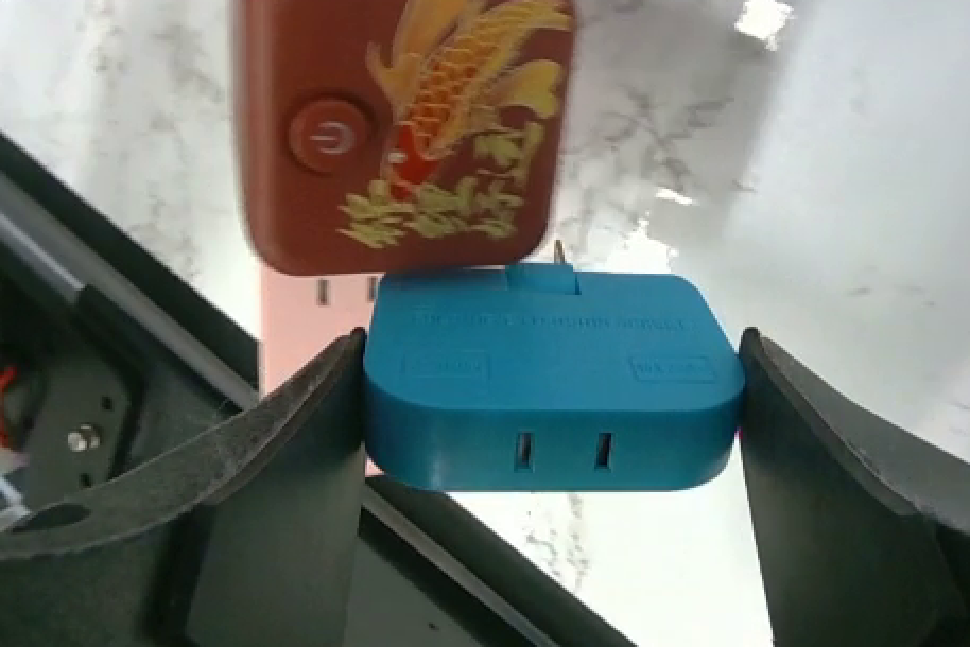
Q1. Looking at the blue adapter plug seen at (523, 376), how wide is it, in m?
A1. 0.059 m

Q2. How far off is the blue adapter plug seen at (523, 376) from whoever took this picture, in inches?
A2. 5.1 in

